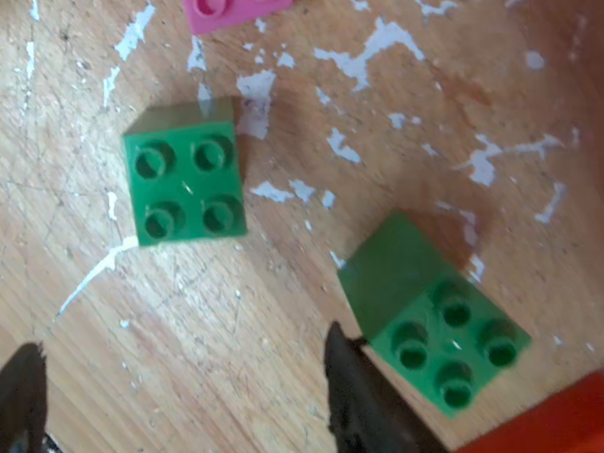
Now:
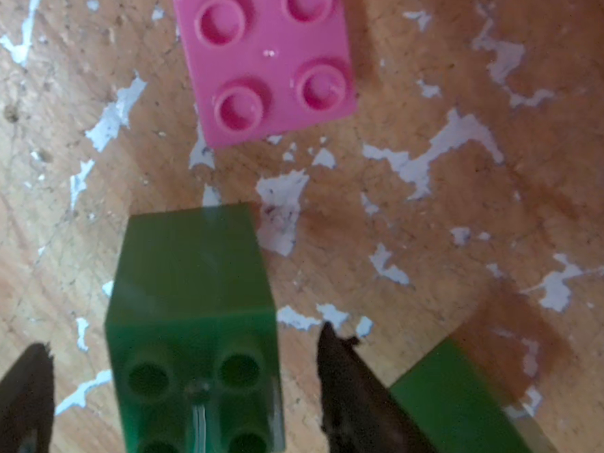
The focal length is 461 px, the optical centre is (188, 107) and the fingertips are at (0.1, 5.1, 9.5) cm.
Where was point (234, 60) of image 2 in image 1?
out of view
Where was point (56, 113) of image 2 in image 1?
[94, 32]
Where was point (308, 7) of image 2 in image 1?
out of view
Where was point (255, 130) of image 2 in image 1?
[221, 15]
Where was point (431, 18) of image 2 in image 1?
out of view
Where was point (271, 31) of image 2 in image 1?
out of view
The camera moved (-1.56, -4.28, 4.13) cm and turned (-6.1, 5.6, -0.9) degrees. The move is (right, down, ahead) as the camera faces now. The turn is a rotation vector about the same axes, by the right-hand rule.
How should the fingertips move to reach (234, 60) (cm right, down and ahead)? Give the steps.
In image 1: out of view, so can't triangulate
Depth by eye: about 8.9 cm
Right of the camera = (x - centre x) * depth / focal length = (234 - 188) * 8.9 / 461 = 0.9 cm
Down from the camera = (y - centre y) * depth / focal length = (60 - 107) * 8.9 / 461 = -0.9 cm
From the fingertips = (right, down, depth) - fingertips = (0.9, -0.9, 8.9) - (0.1, 5.1, 9.5) = (0.8, -6.0, -0.6) cm
If I closed now, would that point be between the fingertips? no
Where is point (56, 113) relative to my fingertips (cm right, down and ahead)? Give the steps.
In image 1: (94, 32)
Lens distortion: small
Corrected for the turn = (94, 32) rotated by (6.1, -5.6, 0.9) degrees = (45, -24)
Shift in y = -24 - 113 = -137 px
Pixels from centre = -24 - 107 = -131 px
Depth = (focal length * move down - pixels from centre * move ahead) / shift = (461 * (-4.28) - (-131) * 4.13) / (-137) = (-1973.08 - (-541.03)) / (-137) = -1432.05 / (-137) = 10.5 cm
Right of the camera = (x - centre x) * depth / focal length = (56 - 188) * 10.5 / 461 = -3.0 cm
Down from the camera = (y - centre y) * depth / focal length = (113 - 107) * 10.5 / 461 = 0.1 cm
From the fingertips = (right, down, depth) - fingertips = (-3.0, 0.1, 10.5) - (0.1, 5.1, 9.5) = (-3.1, -5.0, 1.0) cm
If I closed now, would that point be between the fingertips? no
